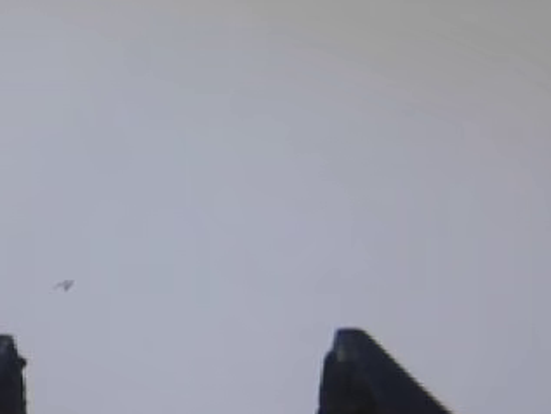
[request] The spot at <277, 37> vs the spot at <440, 273>, which is nearer the lens?
[reply] The spot at <440, 273>.
[request] What distance separates the spot at <386, 315> from the camera?
[reply] About 14.9 inches.
[request] How far away does the spot at <464, 86> sit from the point where this was shot?
[reply] About 18.3 inches.
[request] Give the depth of the spot at <49, 157> relative to the camera.
[reply] About 16.0 inches.
[request] Does the spot at <322, 131> appear deeper in the image than the spot at <108, 362>?
[reply] Yes.
[request] How far would I have to move to get from the spot at <277, 37> to the spot at <108, 362> in a straight line?
[reply] About 8.4 inches.
